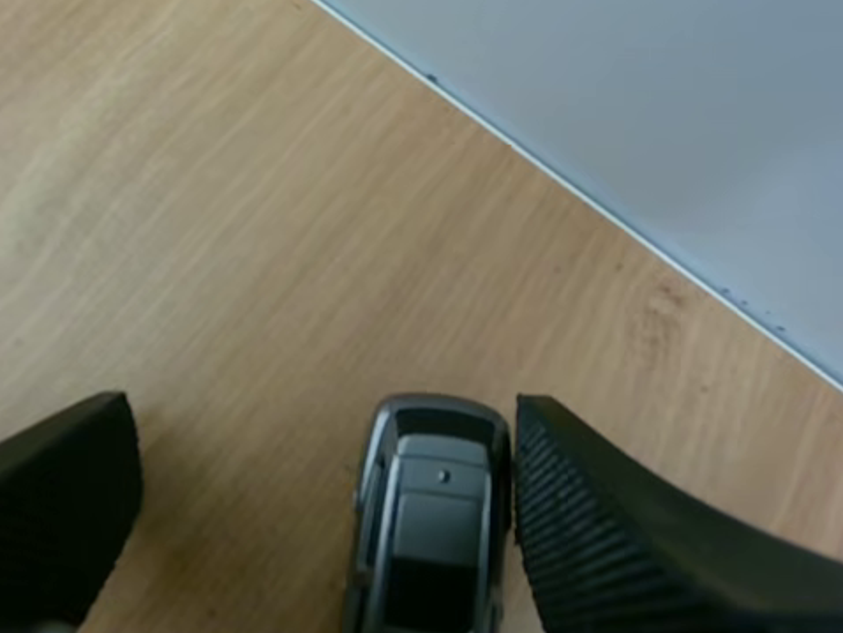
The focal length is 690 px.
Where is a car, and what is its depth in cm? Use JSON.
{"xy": [431, 498], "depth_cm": 10.9}
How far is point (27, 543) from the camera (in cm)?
8.3
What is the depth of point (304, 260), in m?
0.140
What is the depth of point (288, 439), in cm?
12.9
